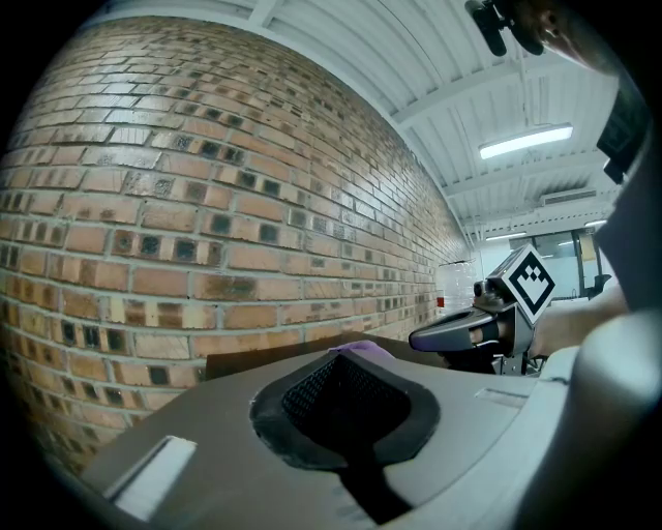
Query: The surface at [398, 178]: more than 1.2 meters from the lens or not? Yes or no?
Result: No.
Query: I'd like the distance from the camera to the surface at [458, 142]. Report lengths in m. Just the number.
Result: 1.379
Query: Distance of the surface at [279, 139] from the lens? Report lengths in m. Just the number.
Result: 0.374
Query: Estimate how far from the lens the surface at [236, 184] is. Report lengths in m. Just the number.
Result: 0.297
